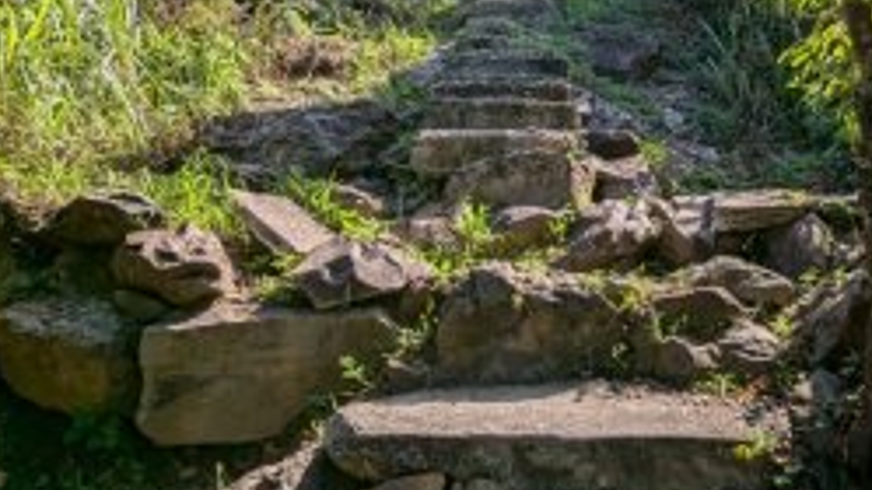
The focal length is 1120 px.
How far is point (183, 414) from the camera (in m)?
2.469
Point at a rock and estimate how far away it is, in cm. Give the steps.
Position in the image: (572, 442)
Endpoints: (327, 432), (782, 453)
Size in the image = sqrt((782 - 327)**2 + (453 - 432)**2) = 455 px
True size ~ 88.0 cm
Distance from the camera = focal length * true size / size in the image = 1120 * 88.0 / 455 = 216.6 cm
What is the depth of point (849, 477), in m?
2.201
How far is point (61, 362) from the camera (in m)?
2.548
